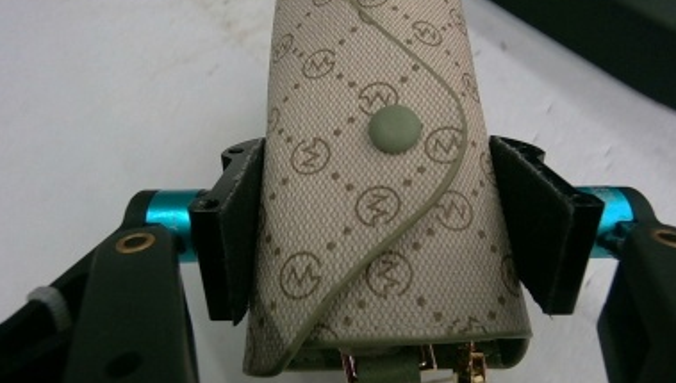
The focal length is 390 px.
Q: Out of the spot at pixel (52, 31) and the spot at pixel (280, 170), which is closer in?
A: spot at pixel (280, 170)
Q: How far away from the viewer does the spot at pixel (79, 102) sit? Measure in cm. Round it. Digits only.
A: 17
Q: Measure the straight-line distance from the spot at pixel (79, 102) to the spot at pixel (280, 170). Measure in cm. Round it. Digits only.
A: 13
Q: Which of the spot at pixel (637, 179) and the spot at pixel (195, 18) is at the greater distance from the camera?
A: spot at pixel (195, 18)
